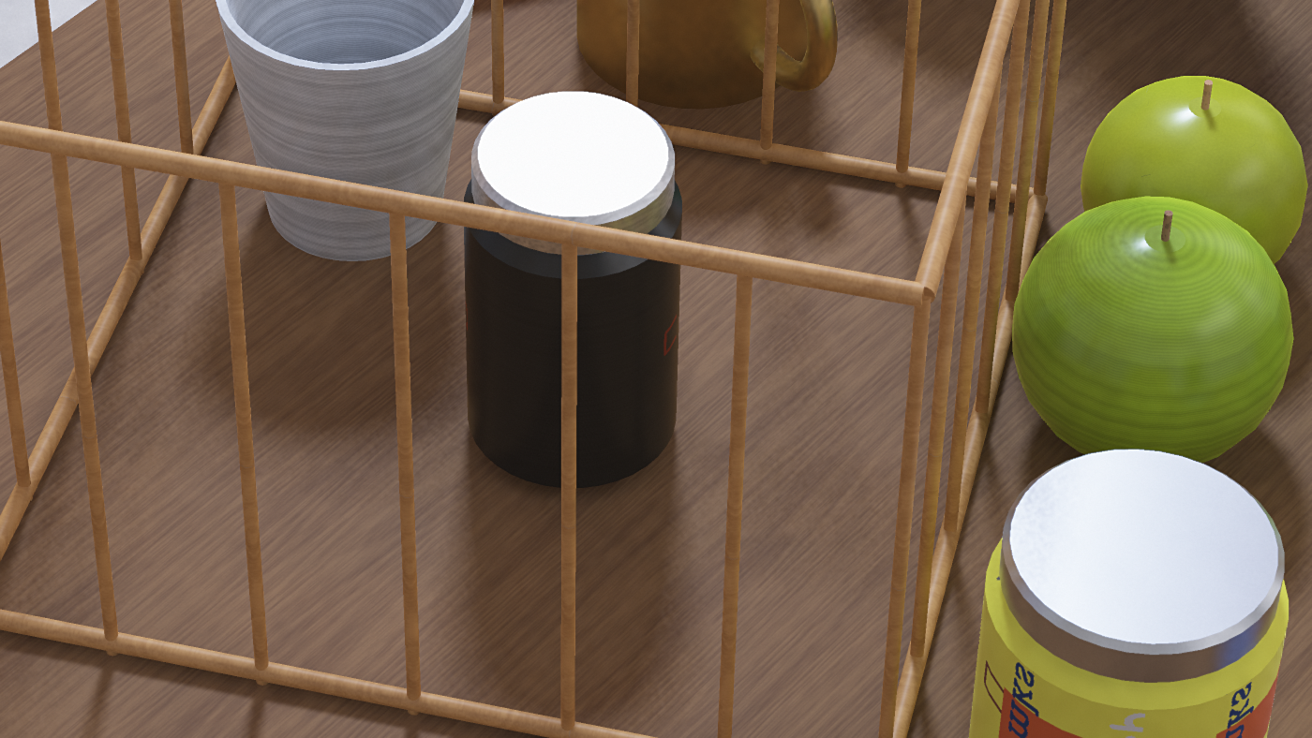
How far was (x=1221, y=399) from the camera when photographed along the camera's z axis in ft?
4.00

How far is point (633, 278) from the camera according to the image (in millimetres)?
1194

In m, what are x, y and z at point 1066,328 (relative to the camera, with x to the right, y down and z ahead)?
(0.121, -0.012, 1.221)

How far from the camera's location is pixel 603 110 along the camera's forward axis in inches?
47.60

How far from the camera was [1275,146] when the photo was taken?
128.5 cm

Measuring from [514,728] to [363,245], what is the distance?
0.21m

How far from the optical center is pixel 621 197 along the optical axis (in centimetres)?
118.2

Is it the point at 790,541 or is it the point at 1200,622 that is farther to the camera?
the point at 790,541

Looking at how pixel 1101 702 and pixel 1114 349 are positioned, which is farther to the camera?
pixel 1114 349

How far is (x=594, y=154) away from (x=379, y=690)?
166mm

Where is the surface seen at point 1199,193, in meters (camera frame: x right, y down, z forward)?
(0.167, -0.054, 1.275)

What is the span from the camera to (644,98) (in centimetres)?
138.4

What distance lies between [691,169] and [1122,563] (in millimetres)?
311

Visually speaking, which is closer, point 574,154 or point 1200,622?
point 1200,622

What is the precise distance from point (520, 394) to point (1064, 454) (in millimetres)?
172

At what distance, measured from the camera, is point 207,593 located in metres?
1.22

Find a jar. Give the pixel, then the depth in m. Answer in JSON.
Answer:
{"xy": [617, 293], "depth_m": 1.194}

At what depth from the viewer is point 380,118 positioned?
1275 millimetres
